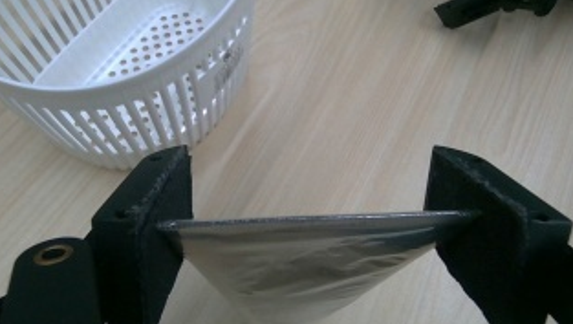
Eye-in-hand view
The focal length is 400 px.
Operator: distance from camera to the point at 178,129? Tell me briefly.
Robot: The distance from the camera to the point at 178,129 is 8.5 in.
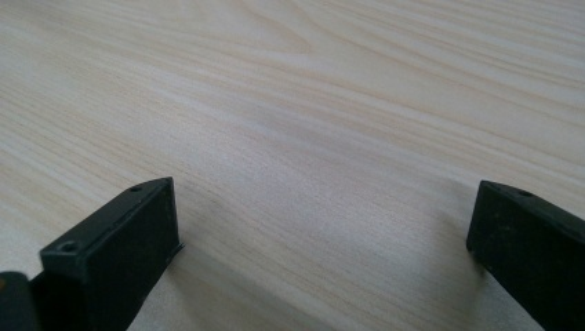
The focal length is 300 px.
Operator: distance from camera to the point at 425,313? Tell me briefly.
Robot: The distance from the camera to the point at 425,313 is 3.5 in.
